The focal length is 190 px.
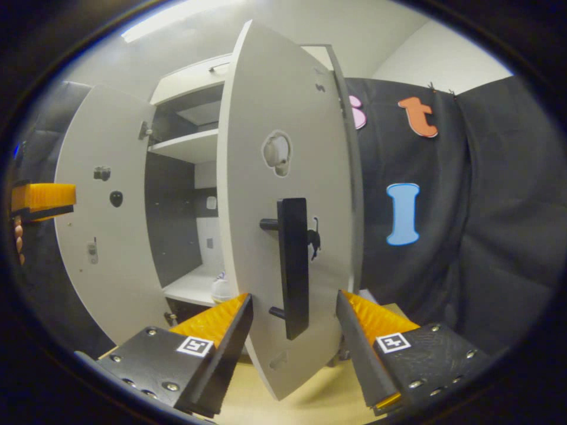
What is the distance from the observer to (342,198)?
287mm

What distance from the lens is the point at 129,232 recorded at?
1.094ft

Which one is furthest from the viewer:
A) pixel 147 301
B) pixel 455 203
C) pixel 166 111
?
pixel 455 203

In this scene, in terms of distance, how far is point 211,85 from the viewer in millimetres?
353

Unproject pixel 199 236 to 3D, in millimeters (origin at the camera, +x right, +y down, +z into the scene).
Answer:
(-319, 101, 669)

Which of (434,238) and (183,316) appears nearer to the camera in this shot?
(183,316)

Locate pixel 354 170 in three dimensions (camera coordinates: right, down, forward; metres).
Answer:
(0.122, -0.083, 0.308)

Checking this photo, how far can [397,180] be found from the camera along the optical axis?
0.714 metres

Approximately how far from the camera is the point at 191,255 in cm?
60.8

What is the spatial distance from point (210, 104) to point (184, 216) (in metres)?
0.425

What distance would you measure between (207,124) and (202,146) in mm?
262

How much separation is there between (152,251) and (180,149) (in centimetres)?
32.5

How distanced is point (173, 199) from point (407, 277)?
104.0 cm

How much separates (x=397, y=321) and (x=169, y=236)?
59.1cm

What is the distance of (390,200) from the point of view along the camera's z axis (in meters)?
0.730

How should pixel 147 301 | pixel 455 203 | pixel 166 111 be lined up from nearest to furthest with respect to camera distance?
pixel 147 301
pixel 166 111
pixel 455 203

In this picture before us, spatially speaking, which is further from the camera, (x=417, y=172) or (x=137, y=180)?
(x=417, y=172)

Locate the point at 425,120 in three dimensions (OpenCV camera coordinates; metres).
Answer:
(0.686, -0.521, 0.631)

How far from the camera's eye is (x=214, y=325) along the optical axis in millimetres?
89

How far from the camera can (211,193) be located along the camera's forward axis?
65.7cm

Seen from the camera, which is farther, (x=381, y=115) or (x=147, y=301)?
(x=381, y=115)

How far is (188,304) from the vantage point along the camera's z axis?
480 millimetres

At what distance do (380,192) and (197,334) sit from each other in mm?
832
